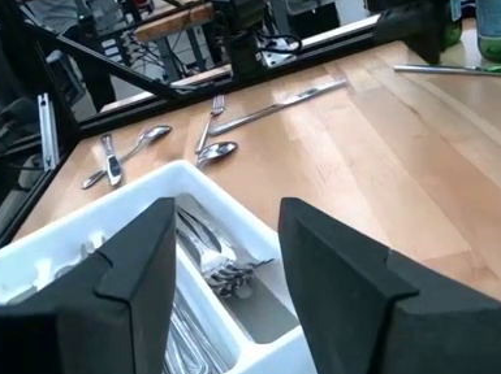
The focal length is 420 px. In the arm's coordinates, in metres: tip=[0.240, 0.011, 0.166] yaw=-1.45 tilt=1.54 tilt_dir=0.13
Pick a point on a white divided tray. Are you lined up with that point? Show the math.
White divided tray: at (272, 346)
Spot straight below the gripper: below the picture
Offset right in the picture ≈ -0.009 m
Offset up in the picture ≈ 0.079 m
Picture right, in the arm's axes = (cos(yaw), sin(yaw)) = (cos(-1.45), sin(-1.45)) = (0.121, -0.993)
Picture up, in the arm's axes = (-sin(yaw), cos(yaw)) = (0.993, 0.121)
Move = offset right × picture right + offset up × picture up = -0.009 × (0.121, -0.993) + 0.079 × (0.993, 0.121) = (0.077, 0.018) m
Target = tip + move = (0.240, 0.011) + (0.077, 0.018) = (0.317, 0.029) m
Distance to move = √(0.077² + 0.018²) = 0.079 m
Lined up (within 0.02 m)? 0.079 ≥ 0.02, so no
